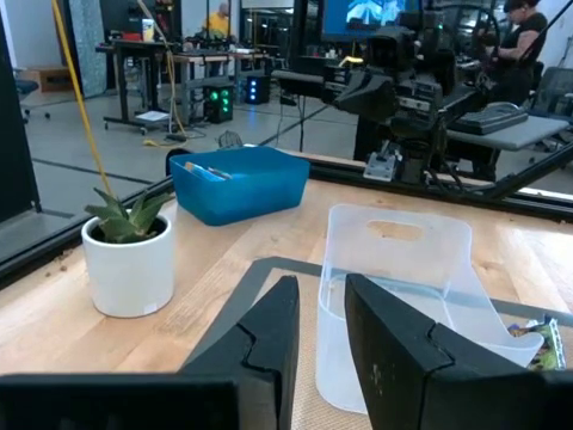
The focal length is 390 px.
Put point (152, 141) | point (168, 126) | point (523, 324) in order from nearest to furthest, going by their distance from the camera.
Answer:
point (523, 324)
point (152, 141)
point (168, 126)

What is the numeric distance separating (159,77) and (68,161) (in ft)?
4.337

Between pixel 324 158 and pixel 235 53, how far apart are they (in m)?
3.104

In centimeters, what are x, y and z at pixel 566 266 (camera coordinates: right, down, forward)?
(36.4, 6.8, 50.0)

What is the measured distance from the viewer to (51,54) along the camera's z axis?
4397mm

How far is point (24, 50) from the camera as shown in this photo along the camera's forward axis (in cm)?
411.7

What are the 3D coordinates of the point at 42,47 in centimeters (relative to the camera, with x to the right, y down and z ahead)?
(-273.4, -187.8, 427.9)

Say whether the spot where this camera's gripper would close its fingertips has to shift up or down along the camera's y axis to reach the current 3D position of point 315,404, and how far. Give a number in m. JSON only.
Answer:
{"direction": "down", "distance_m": 0.117}

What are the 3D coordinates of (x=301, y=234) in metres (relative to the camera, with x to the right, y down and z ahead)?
(0.020, 0.027, 0.525)

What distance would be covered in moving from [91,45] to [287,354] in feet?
14.893

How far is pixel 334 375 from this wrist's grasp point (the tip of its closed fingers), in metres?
0.193

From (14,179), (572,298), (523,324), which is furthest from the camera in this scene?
(14,179)

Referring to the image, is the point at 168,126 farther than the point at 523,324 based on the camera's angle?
Yes

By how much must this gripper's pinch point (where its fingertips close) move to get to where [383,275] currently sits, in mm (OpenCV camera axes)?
(101, 48, 330)

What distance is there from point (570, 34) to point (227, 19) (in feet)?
9.749

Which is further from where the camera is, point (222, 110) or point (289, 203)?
point (222, 110)

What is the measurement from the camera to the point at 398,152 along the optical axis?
701mm

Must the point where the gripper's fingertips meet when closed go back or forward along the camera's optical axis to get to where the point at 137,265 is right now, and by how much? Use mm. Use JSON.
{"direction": "forward", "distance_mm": 218}

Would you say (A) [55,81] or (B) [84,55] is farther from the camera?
(A) [55,81]

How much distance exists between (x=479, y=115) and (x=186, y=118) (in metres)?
3.042

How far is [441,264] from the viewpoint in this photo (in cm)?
41.5

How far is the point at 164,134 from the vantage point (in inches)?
140.92

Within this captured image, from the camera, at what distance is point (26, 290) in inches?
14.51

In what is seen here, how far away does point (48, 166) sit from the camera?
9.089 feet

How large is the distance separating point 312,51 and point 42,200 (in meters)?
1.906

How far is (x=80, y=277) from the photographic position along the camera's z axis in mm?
396

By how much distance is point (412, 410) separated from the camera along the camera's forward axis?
0.064 meters
